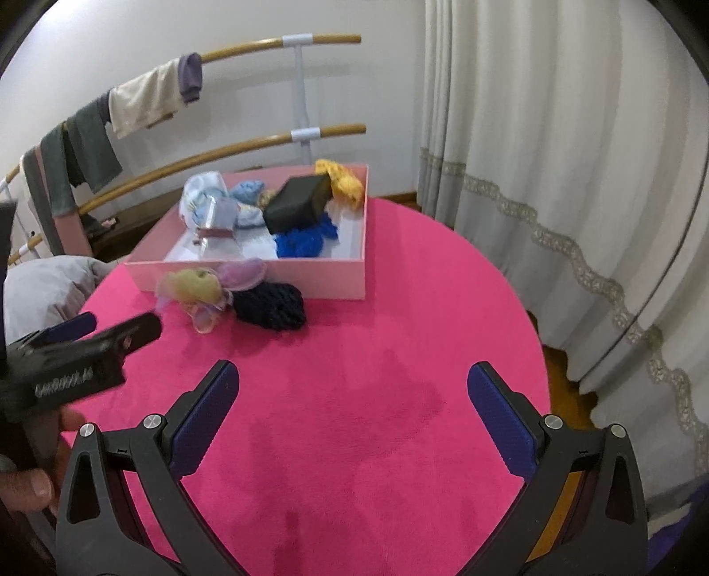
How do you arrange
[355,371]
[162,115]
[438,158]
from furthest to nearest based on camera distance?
[438,158]
[162,115]
[355,371]

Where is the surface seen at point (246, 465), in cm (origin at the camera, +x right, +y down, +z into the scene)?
(-7.4, 12.6, 15.2)

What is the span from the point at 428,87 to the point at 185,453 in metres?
1.69

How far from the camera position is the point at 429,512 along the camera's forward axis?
0.13 metres

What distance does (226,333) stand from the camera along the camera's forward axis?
0.769 feet

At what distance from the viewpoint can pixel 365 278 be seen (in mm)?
284

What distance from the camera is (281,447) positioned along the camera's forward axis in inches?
6.42

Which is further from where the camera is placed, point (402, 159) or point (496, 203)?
point (402, 159)

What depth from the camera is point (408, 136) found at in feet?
5.25

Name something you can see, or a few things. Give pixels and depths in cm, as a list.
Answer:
- round pink table (381, 380): 20.1 cm
- black case (297, 201): 25.7 cm
- blue scrunchie (303, 241): 26.3 cm
- shallow pink box (283, 270): 23.7 cm
- dark knitted scrunchie (270, 303): 22.9 cm

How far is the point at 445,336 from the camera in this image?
22.9 cm

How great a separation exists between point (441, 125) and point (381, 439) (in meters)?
1.47

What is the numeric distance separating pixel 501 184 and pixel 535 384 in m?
1.11

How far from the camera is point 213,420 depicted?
83 millimetres

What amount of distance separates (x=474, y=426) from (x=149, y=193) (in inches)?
70.73

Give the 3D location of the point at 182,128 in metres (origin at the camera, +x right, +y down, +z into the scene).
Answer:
(-0.918, -0.856, 1.093)

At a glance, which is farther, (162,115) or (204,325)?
(162,115)

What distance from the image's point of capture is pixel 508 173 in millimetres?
950
